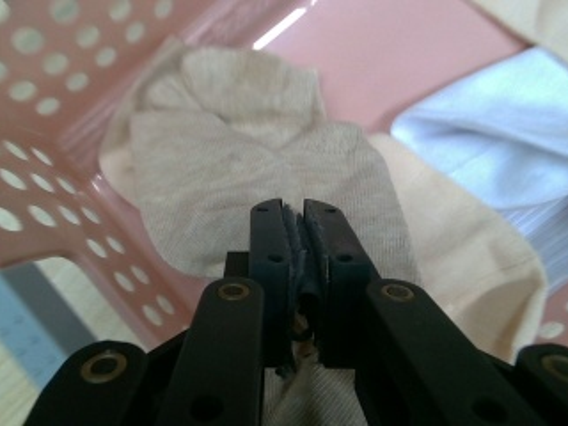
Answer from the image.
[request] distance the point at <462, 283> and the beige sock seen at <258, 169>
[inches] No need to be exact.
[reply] 3 inches
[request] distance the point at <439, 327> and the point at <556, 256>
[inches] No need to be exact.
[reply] 5 inches
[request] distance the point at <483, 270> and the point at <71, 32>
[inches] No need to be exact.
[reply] 7 inches
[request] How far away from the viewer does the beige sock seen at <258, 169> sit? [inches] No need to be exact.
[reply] 5 inches
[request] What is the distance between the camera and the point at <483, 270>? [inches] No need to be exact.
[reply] 6 inches
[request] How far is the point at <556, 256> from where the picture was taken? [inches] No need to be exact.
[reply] 7 inches
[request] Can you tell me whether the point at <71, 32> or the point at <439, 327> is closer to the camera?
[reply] the point at <439, 327>
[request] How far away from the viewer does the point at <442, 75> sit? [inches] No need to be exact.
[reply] 7 inches
